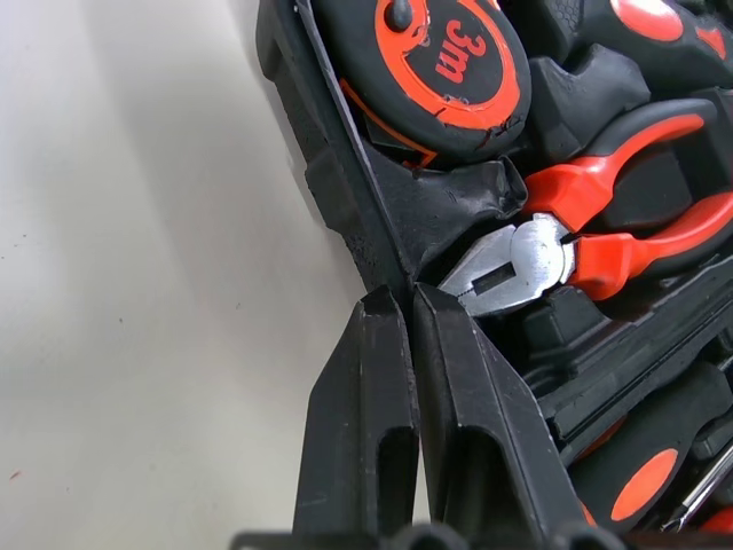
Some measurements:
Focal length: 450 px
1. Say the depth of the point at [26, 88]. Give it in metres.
0.104 m
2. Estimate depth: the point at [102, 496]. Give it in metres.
0.096 m
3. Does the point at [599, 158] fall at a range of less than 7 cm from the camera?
no
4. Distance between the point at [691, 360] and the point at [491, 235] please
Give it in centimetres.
8.2 cm
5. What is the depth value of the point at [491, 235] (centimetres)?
11.5 cm
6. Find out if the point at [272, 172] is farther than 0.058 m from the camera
yes
